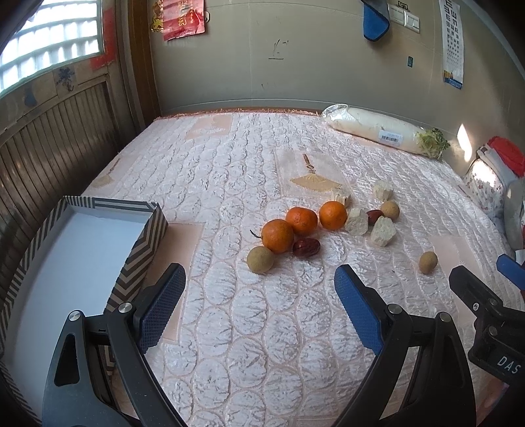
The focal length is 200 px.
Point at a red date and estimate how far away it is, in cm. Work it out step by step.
Position in the image: (306, 247)
Opposite edges: (306, 237), (306, 258)
Size in pixels = 258 - 237 = 21 px
Physical size ~ 1.9 cm
Distance from the camera = focal length * physical size / size in pixels = 200 * 1.9 / 21 = 18.1 cm
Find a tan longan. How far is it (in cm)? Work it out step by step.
Position in the image: (259, 259)
Opposite edges: (250, 250), (269, 269)
Size in pixels = sqrt((269 - 250)**2 + (269 - 250)**2) = 27 px
Physical size ~ 2.4 cm
Distance from the camera = focal length * physical size / size in pixels = 200 * 2.4 / 27 = 17.8 cm
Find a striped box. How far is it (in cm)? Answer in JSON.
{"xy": [141, 243], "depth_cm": 16.9}
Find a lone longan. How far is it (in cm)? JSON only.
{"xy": [427, 261], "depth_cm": 16.4}
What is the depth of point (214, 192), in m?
0.266
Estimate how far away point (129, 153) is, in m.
0.381
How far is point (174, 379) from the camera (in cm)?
11.1
